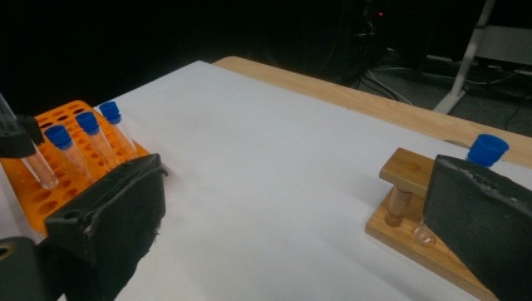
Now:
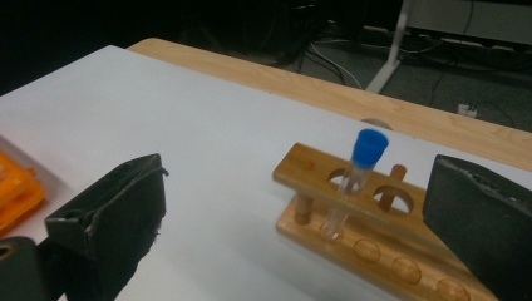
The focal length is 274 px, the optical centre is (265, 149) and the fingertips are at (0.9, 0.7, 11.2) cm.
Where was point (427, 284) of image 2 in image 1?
out of view
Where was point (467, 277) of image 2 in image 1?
out of view
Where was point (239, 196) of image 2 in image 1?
[326, 197]
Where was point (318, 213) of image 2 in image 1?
[408, 218]
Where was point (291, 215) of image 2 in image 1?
[381, 216]
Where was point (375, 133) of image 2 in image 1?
[494, 137]
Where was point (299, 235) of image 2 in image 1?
[389, 235]
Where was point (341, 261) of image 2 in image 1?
[434, 265]
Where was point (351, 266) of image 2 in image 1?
[445, 270]
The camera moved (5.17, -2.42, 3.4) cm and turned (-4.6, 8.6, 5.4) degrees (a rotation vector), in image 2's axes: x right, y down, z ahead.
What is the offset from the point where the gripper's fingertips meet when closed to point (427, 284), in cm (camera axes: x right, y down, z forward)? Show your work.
Match in image 1: out of view, so can't triangulate
Depth by eye ≈ 19.4 cm
Right of the camera = (x - centre x) × depth / focal length = (427 - 265) × 19.4 / 274 = 11.5 cm
Down from the camera = (y - centre y) × depth / focal length = (284 - 149) × 19.4 / 274 = 9.6 cm
Offset = (right, down, depth) - fingertips = (11.5, 9.6, 19.4) - (0.9, 0.7, 11.2) = (10.6, 8.9, 8.2) cm
Between the fingers? no
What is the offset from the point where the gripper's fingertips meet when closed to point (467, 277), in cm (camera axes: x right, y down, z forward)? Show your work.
Match in image 1: out of view, so can't triangulate
Depth by eye ≈ 19.5 cm
Right of the camera ≈ 14.5 cm
Down from the camera ≈ 9.2 cm
Offset = (right, down, depth) - fingertips = (14.5, 9.2, 19.5) - (0.9, 0.7, 11.2) = (13.6, 8.5, 8.3) cm
Between the fingers? no
